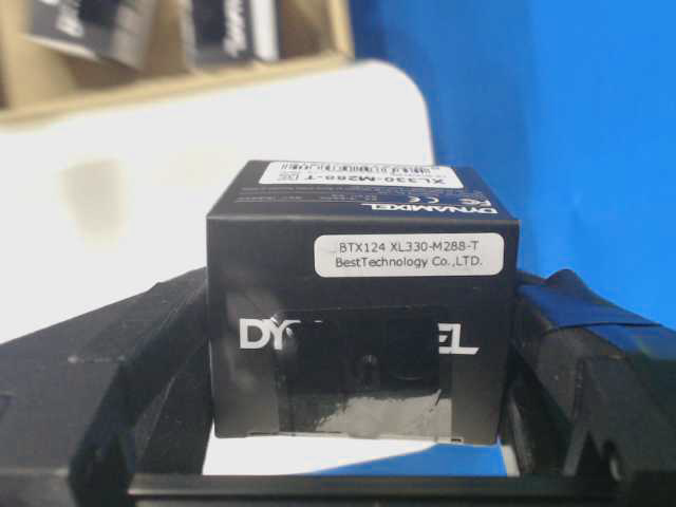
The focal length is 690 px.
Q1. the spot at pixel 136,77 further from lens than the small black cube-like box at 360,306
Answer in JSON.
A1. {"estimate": true}

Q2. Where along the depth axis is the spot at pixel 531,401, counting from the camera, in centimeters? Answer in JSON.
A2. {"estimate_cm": 13.2}

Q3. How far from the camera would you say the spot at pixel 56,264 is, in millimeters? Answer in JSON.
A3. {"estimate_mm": 395}

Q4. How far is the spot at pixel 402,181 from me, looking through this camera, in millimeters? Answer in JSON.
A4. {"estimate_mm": 148}

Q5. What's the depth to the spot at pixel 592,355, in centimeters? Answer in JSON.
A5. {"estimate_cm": 9.4}

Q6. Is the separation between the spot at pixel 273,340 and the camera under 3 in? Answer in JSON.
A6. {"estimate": false}

